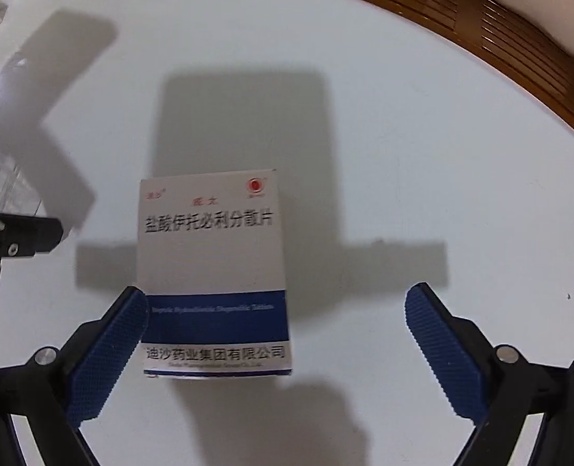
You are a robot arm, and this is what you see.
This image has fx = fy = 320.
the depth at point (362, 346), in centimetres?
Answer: 13.5 centimetres
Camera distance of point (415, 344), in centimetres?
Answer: 13.6 centimetres
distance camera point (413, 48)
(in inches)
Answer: 6.8 inches
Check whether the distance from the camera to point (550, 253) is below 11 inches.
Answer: Yes
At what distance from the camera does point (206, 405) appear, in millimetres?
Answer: 127 millimetres
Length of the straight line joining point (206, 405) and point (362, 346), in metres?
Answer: 0.074 metres
